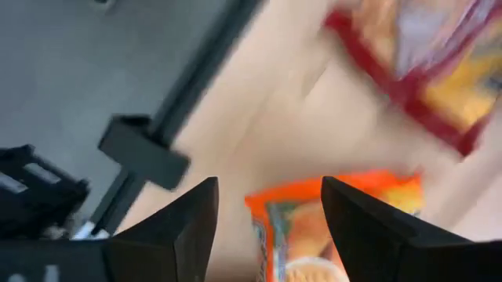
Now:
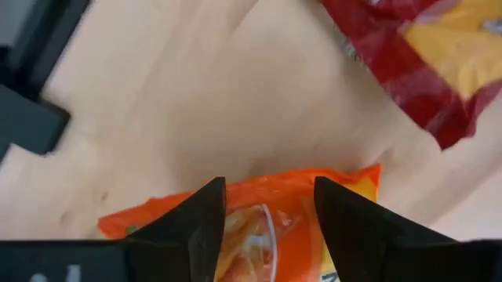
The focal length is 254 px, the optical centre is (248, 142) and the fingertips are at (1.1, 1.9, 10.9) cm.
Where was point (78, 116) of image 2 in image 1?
[194, 160]
